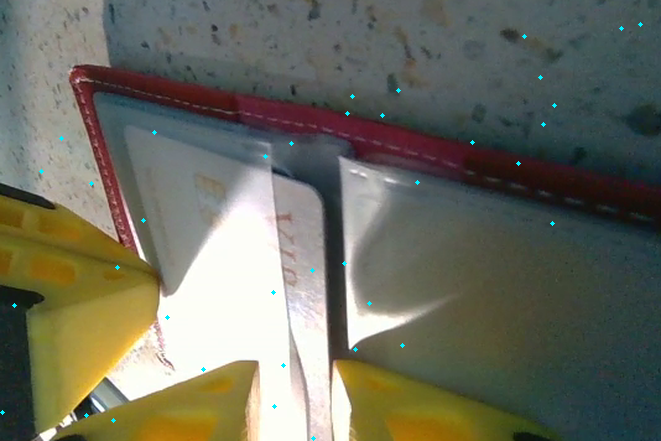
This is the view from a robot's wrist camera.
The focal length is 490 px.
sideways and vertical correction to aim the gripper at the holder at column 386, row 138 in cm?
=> 1.3 cm right / 4.9 cm up.
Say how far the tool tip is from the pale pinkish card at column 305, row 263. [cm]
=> 2.5 cm.
